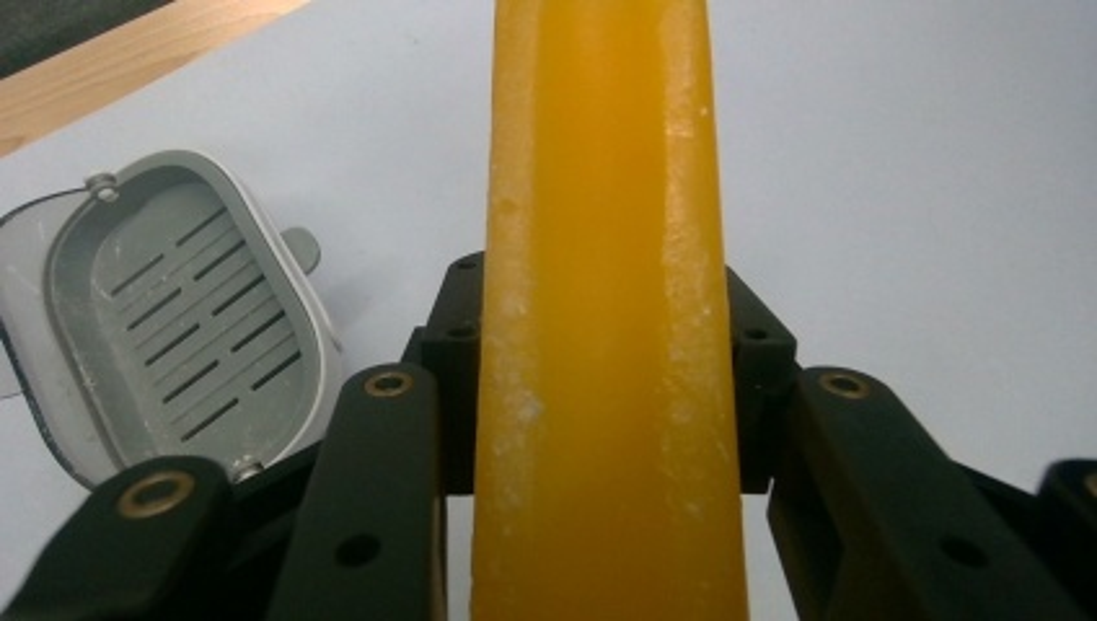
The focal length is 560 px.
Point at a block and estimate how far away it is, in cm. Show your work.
Pixel: (609, 311)
Edge pixels: (485, 310), (728, 310)
Apparent size = 728 - 485 = 243 px
True size ≈ 3.3 cm
Depth = focal length × true size / apparent size = 560 × 3.3 / 243 = 7.6 cm
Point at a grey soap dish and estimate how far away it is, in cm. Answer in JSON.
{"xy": [166, 324], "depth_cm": 20.6}
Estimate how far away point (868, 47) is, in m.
0.310
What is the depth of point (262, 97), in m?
0.273
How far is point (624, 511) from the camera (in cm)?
6.9
